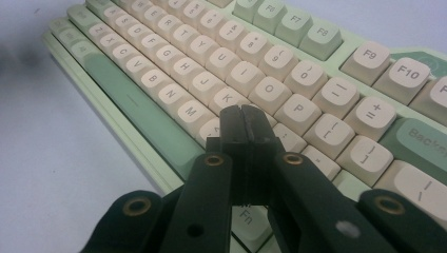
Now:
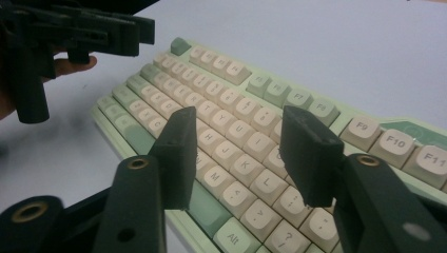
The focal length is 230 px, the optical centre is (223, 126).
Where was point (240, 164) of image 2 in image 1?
[222, 98]
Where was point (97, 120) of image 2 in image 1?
[50, 48]
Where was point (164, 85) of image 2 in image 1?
[133, 6]
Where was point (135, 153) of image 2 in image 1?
[97, 86]
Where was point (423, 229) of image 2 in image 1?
on the gripper
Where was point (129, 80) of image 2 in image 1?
[89, 0]
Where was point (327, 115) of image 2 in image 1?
[328, 42]
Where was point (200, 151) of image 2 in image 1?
[174, 82]
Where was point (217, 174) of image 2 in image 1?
[194, 109]
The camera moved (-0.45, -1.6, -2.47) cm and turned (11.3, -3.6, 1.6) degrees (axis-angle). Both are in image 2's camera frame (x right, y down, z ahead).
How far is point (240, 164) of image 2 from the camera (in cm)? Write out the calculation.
In image 1: (222, 98)
Lens distortion: small
Corrected for the turn = (222, 98) rotated by (-11.3, 3.6, -1.6) degrees = (236, 143)
Parallax in y = 143 - 164 = -21 px
Pixels from centre = 143 - 126 = 17 px
Depth = (focal length * move down - pixels from centre * move ahead) / parallax = (230 * (-1.6) - 17 * (-2.47)) / (-21) = (-368 - (-41.99)) / (-21) = -326.01 / (-21) = 15.5 cm
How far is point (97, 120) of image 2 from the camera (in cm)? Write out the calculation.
In image 1: (50, 48)
Lens distortion: small
Corrected for the turn = (50, 48) rotated by (-11.3, 3.6, -1.6) degrees = (77, 102)
Parallax in x = 77 - 97 = -20 px
Pixels from centre = 77 - 223 = -146 px
Depth = (focal length * move right - pixels from centre * move ahead) / parallax = (230 * (-0.45) - (-146) * (-2.47)) / (-20) = (-103.5 - 360.62) / (-20) = -464.12 / (-20) = 23.2 cm
